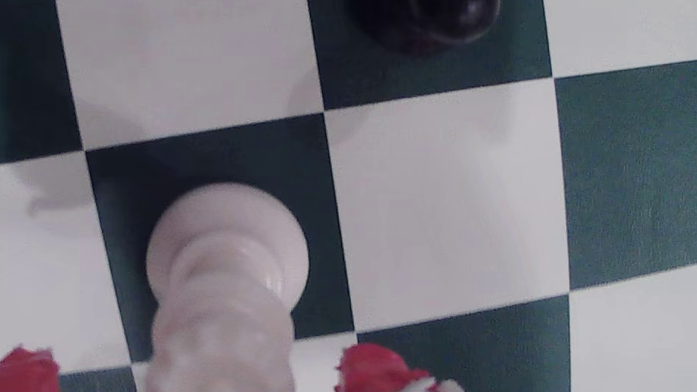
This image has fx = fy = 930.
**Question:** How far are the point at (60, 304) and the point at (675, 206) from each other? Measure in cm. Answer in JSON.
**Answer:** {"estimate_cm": 10.5}

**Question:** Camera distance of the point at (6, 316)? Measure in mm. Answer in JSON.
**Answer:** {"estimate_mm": 142}

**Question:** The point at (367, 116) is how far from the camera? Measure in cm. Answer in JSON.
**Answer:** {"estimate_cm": 14.1}

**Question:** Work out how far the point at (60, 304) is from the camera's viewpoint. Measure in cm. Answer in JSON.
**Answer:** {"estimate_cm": 14.3}

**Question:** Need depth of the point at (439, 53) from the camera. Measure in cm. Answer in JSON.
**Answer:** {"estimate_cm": 14.0}

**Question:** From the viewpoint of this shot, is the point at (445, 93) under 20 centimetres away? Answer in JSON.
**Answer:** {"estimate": true}

